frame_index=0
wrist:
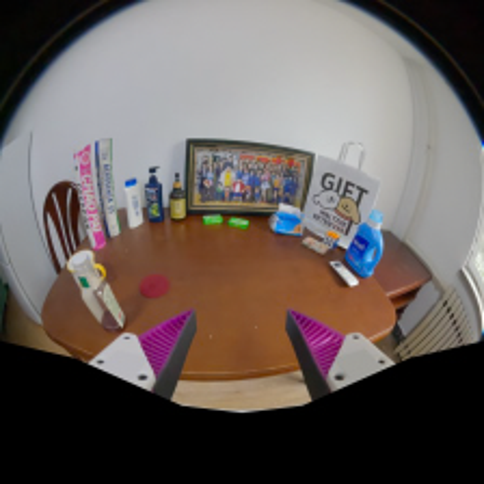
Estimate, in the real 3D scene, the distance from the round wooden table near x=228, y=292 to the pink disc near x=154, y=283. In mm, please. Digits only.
207
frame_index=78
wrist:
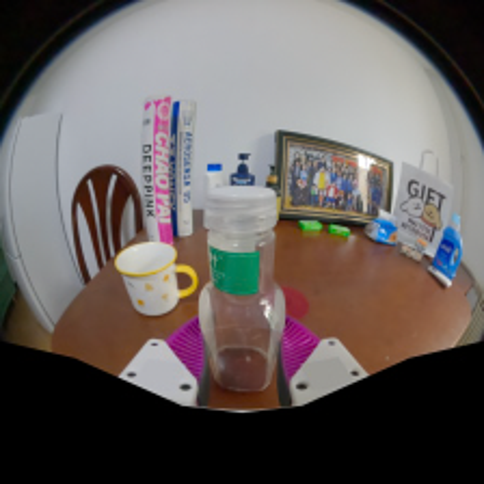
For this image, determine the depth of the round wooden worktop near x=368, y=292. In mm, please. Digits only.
333
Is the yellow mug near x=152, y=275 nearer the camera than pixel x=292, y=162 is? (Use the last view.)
yes
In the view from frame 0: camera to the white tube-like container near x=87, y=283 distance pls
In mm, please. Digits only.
254
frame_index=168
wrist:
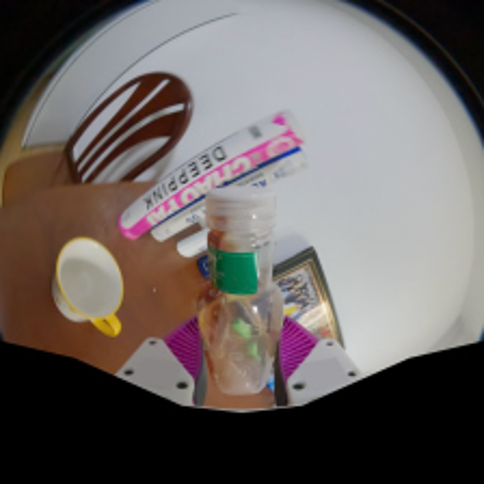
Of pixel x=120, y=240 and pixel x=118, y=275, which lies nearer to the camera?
pixel x=118, y=275
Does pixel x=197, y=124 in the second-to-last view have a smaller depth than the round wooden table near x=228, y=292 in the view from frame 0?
no
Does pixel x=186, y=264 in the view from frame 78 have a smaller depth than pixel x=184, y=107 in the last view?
yes
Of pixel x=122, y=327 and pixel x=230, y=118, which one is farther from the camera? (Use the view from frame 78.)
pixel x=230, y=118
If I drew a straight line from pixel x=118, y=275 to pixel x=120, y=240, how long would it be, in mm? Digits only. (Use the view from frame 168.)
154
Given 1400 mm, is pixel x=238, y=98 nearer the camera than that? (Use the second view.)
yes
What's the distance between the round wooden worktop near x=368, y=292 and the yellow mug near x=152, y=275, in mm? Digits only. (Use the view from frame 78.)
413
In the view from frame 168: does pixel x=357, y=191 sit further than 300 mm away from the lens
yes
